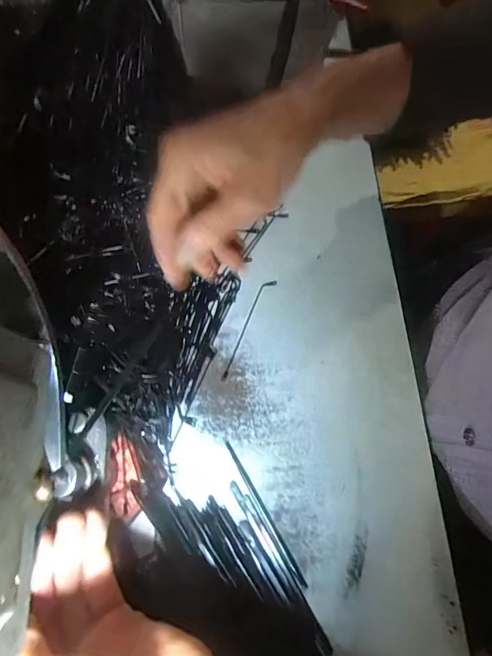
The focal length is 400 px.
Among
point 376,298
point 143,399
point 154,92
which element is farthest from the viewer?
point 154,92

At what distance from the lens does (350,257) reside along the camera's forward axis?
32.4 centimetres

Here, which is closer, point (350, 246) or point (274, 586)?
point (274, 586)

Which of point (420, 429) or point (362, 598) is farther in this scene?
point (420, 429)

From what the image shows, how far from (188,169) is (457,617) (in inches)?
12.22

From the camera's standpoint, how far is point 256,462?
27.5 cm

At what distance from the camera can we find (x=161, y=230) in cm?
23.4

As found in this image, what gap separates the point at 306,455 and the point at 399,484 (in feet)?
0.21

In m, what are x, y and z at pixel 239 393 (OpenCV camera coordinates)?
(-0.005, 0.047, 0.289)

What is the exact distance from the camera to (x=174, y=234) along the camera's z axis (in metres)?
0.23

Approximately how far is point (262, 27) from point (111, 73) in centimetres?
13.9

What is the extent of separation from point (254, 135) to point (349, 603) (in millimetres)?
282

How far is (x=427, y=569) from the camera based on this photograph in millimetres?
255

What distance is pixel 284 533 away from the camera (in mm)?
262

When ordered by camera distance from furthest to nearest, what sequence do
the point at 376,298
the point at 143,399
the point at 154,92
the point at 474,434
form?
1. the point at 154,92
2. the point at 376,298
3. the point at 143,399
4. the point at 474,434

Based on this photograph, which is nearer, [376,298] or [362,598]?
[362,598]

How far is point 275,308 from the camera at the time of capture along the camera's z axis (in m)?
0.31

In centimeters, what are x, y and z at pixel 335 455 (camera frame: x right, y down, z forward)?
(6.2, 8.8, 27.7)

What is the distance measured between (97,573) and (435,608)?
0.20 m

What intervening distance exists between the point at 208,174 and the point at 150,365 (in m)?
0.14

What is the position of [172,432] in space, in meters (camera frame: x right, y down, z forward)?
(-0.051, 0.073, 0.280)

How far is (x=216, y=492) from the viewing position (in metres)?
0.27

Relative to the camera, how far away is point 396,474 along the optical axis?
271 mm
